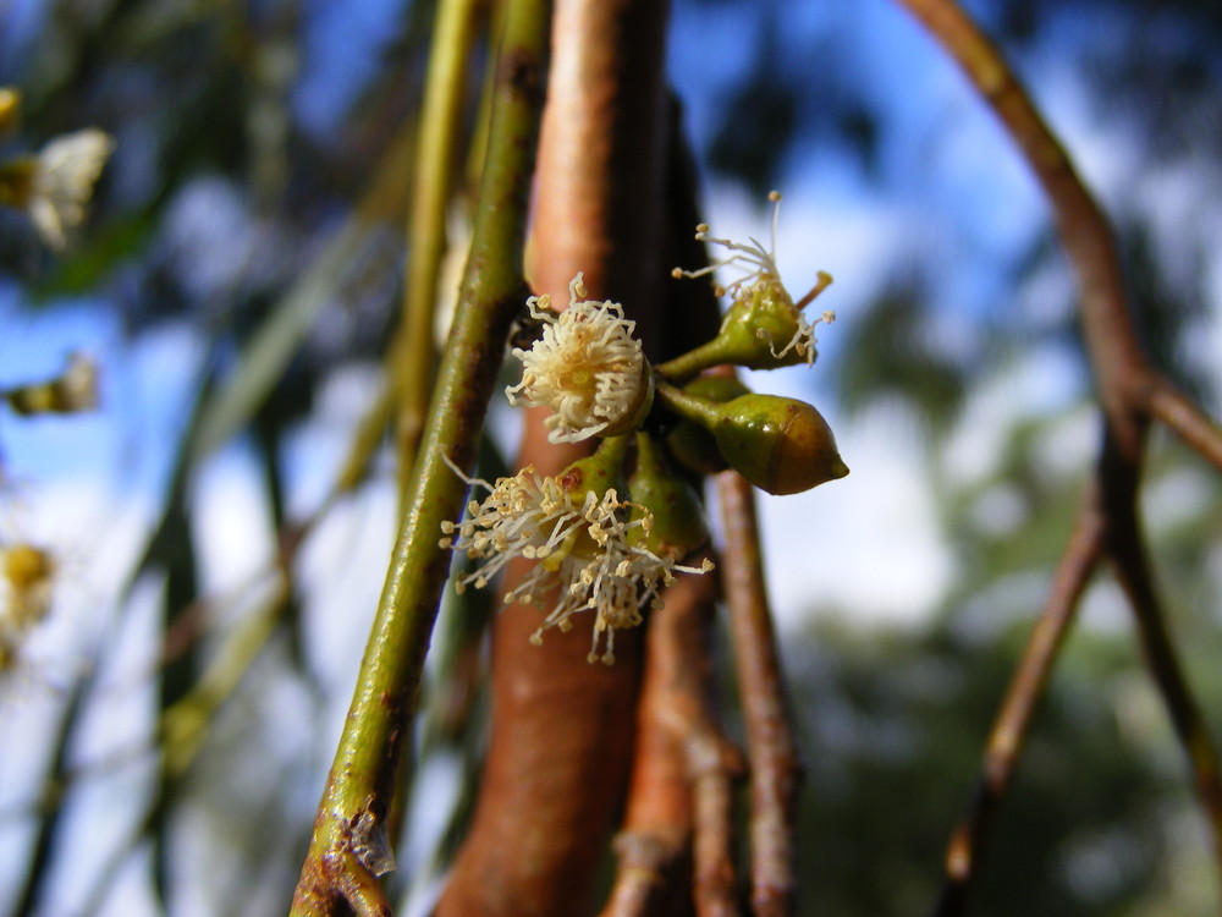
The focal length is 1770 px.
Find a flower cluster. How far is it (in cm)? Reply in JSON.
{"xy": [563, 552], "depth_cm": 11.7}
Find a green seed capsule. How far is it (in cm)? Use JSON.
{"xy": [777, 443], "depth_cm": 10.9}
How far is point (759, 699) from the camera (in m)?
0.15
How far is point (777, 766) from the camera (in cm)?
15.4
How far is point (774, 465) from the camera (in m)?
0.11
